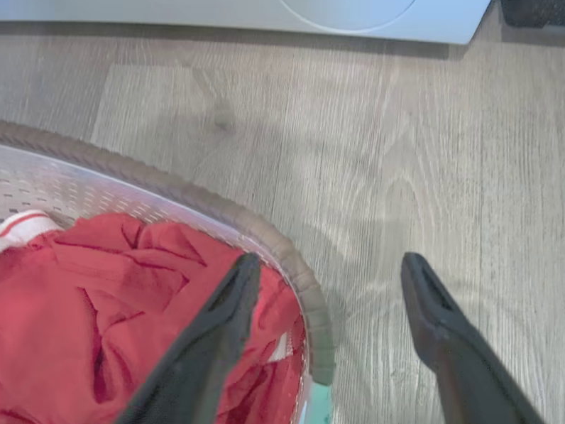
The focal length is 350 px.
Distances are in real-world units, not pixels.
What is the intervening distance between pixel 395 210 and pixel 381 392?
0.149 m

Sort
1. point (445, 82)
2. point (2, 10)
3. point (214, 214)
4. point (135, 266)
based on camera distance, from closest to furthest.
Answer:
1. point (214, 214)
2. point (135, 266)
3. point (445, 82)
4. point (2, 10)

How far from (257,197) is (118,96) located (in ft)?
0.573

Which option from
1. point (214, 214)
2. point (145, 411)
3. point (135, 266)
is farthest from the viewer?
point (135, 266)

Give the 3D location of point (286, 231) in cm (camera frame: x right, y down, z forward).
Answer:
(0.3, 1.7, 31.3)

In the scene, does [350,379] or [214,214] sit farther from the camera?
[350,379]

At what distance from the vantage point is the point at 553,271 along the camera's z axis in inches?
10.63

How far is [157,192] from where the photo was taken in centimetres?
18.2

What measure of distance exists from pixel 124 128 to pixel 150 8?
0.110 meters

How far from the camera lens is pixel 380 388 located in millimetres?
275

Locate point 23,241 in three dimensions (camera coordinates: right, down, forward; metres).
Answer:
(-0.189, 0.022, 0.275)

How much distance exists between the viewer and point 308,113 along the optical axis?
1.076ft

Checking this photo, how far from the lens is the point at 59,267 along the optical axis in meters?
0.252

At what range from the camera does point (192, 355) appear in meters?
0.077

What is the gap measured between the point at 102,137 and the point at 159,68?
3.41 inches

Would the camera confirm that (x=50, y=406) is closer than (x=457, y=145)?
Yes

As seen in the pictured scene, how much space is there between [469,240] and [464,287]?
0.132 ft

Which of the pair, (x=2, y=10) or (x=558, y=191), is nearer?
(x=558, y=191)

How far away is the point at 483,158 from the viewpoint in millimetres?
296

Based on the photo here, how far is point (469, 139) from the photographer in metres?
0.301

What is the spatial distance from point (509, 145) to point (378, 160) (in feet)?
0.395

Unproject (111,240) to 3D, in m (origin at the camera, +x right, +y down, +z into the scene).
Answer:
(-0.115, 0.019, 0.251)

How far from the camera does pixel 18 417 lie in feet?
0.823
